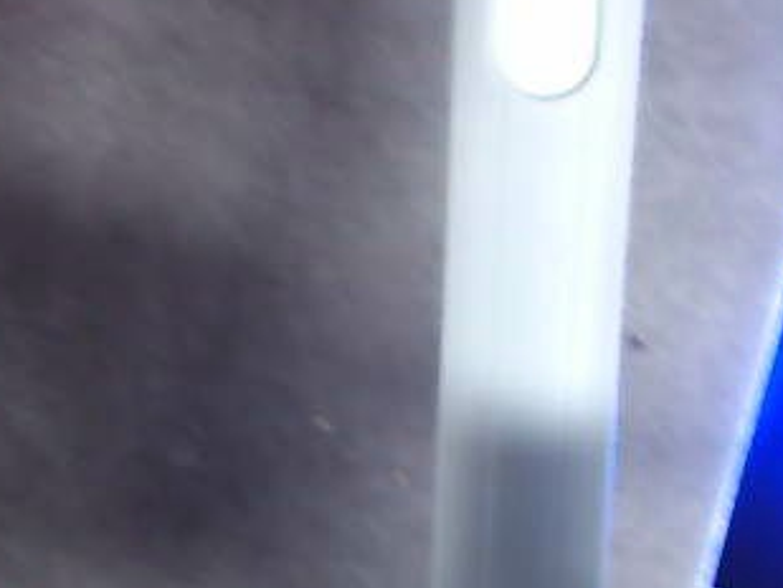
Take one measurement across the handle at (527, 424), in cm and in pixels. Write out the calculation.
Real span ~ 1.7 cm
Opposite edges: (439, 421), (614, 428)
Apparent span = sqrt((614 - 439)**2 + (428 - 421)**2) = 175 px
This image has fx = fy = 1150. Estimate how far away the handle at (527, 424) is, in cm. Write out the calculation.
Depth = focal length * real span / apparent span = 1150 * 1.7 / 175 = 11.2 cm
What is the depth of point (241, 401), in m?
0.191
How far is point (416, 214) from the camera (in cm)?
18.6
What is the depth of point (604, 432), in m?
0.113
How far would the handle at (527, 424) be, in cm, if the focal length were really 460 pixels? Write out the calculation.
Depth = focal length * real span / apparent span = 460 * 1.7 / 175 = 4.5 cm
